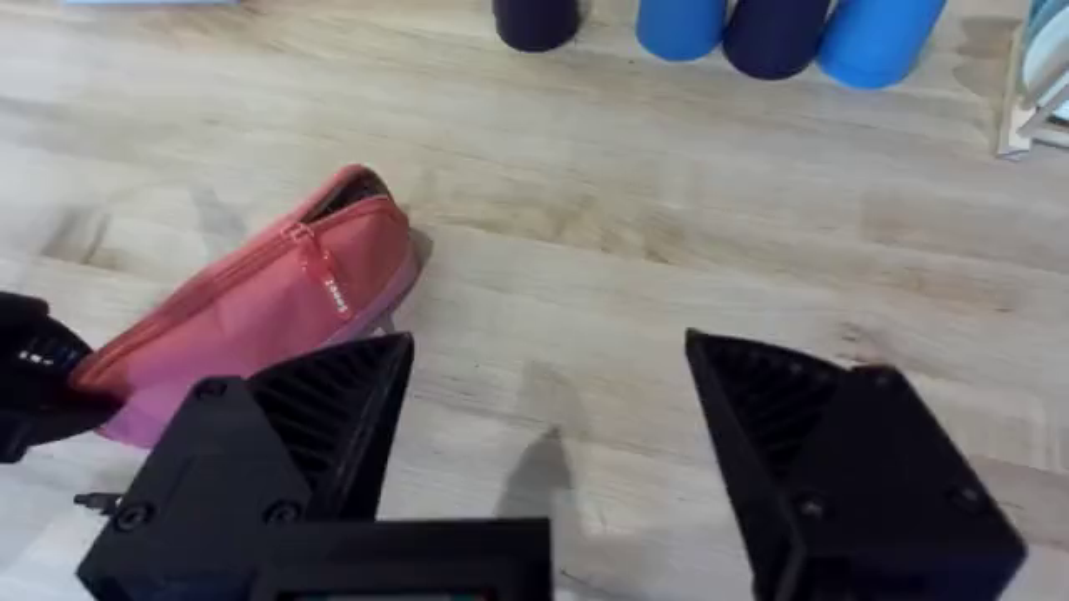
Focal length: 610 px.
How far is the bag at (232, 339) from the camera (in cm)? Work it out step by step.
Physical size: about 22.8 cm
Endpoints: (101, 435), (405, 215)
Size in the image = sqrt((405 - 101)^2 + (435 - 215)^2) = 375 px
Depth = focal length * physical size / size in the image = 610 * 22.8 / 375 = 37.1 cm
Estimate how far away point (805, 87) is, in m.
0.490
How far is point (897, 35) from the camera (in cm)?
44.3
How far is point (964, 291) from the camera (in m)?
0.420
